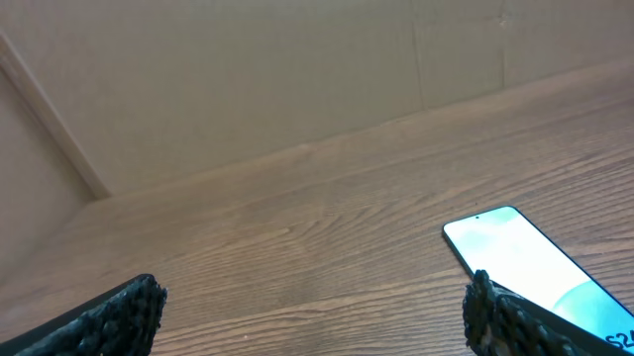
### Say how far the tool tip is from the phone at (500, 245).
[A] 0.14 m
[B] 0.45 m
[C] 0.25 m
[C]

